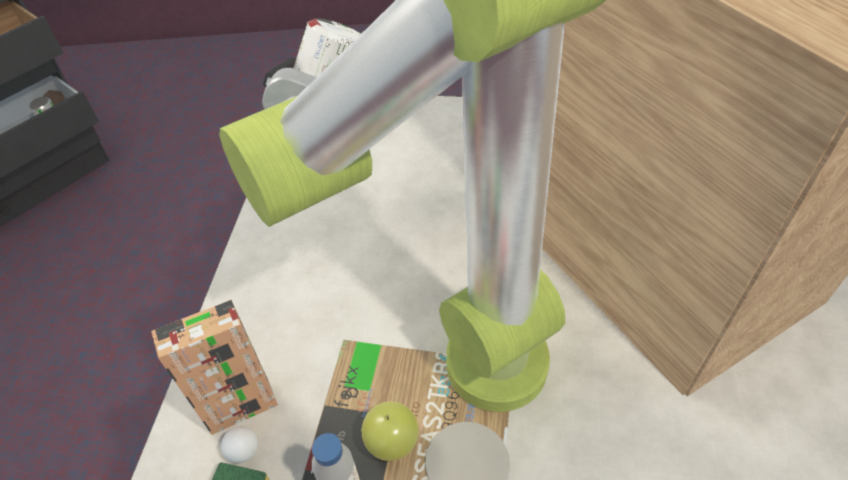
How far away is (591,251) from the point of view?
87.0cm

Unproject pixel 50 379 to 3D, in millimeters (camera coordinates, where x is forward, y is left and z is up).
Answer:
(1911, 1103, -412)

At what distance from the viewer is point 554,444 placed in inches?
31.13

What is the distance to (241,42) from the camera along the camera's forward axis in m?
3.031

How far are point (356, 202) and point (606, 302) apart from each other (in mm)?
430

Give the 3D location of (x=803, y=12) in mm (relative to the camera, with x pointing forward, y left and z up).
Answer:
(518, -304, 182)

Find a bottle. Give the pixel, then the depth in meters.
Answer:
[332, 459], 0.657 meters

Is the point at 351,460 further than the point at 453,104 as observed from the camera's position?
No

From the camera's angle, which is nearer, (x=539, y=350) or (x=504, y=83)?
(x=504, y=83)

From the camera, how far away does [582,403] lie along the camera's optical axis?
2.703ft

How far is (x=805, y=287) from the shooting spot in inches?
30.42

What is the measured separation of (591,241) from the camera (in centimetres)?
85.9

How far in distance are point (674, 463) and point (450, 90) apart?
2.169m

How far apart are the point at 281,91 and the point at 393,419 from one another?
15.71 inches

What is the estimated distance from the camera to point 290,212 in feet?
1.993

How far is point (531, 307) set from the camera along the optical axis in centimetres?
71.7

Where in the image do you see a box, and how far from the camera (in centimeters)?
(215,366), 72.1 centimeters

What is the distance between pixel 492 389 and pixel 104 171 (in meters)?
2.184

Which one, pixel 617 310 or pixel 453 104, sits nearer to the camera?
pixel 617 310
